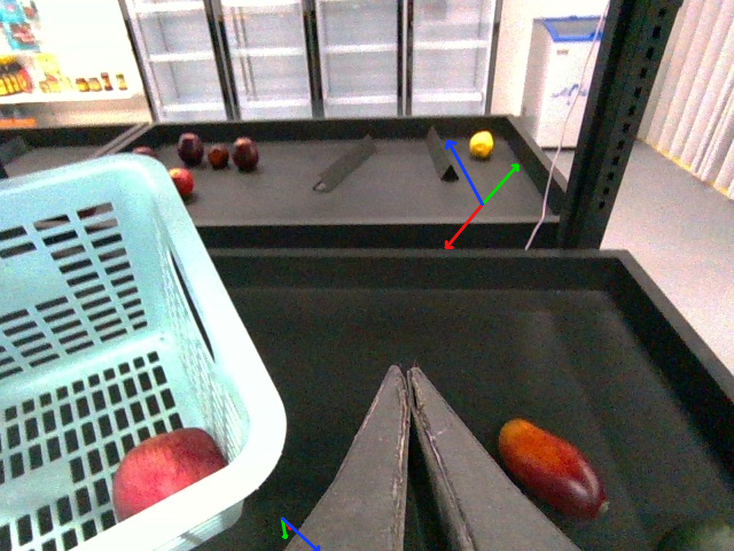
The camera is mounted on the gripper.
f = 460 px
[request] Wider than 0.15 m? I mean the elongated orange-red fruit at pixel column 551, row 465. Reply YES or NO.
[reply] NO
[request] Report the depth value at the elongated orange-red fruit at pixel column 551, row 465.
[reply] around 0.471 m
